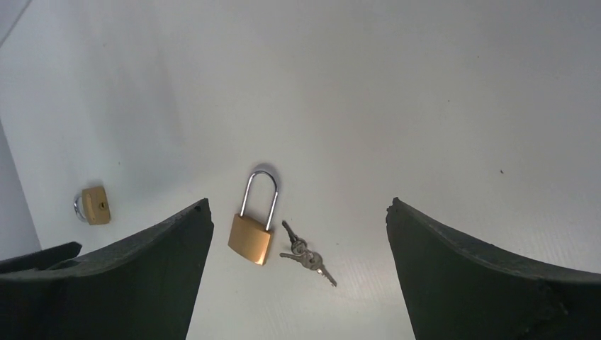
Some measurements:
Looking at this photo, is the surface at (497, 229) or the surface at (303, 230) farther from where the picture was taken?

The surface at (303, 230)

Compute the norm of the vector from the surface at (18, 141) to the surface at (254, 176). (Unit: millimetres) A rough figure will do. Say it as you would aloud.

Six hundred fifty-one millimetres

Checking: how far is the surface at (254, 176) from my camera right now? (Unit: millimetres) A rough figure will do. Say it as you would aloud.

Three hundred seventy-two millimetres

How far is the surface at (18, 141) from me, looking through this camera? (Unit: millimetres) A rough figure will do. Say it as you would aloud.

Six hundred seventy-one millimetres

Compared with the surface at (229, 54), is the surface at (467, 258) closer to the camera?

Yes

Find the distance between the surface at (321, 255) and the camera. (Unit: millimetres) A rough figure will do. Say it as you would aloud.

Three hundred forty-four millimetres

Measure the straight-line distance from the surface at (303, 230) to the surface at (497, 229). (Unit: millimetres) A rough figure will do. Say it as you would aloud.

One hundred ninety millimetres

